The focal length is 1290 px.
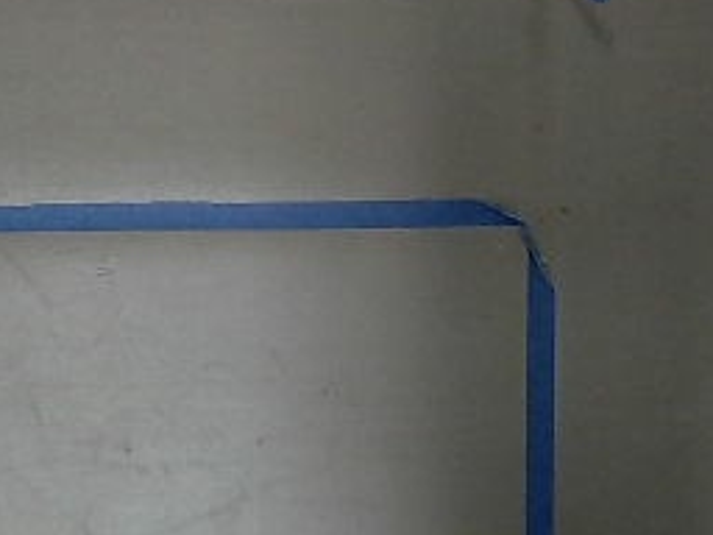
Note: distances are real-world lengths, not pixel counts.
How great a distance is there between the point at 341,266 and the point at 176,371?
0.234 feet

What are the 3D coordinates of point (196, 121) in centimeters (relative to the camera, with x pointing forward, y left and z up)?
(45.9, 5.7, 5.2)

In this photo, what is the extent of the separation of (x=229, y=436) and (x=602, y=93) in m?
0.181

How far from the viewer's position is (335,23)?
0.457 meters

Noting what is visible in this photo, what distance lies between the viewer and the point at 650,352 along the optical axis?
470 millimetres

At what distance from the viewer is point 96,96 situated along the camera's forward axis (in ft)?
1.503

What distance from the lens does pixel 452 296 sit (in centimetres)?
46.7

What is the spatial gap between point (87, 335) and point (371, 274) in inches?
4.17

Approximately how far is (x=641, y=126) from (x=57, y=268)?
21.4cm

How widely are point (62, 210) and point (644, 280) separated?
210mm

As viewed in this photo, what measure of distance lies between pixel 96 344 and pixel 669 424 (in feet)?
0.686

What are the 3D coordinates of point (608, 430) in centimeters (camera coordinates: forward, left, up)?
(47.3, -9.0, -5.9)

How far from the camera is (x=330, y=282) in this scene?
466 mm

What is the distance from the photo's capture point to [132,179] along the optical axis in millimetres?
461

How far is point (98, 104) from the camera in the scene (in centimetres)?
45.8

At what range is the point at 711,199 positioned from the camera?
46.5 cm

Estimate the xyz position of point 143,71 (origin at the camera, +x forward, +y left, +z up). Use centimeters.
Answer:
(45.7, 7.6, 7.0)

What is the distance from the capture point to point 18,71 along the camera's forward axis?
1.498 ft
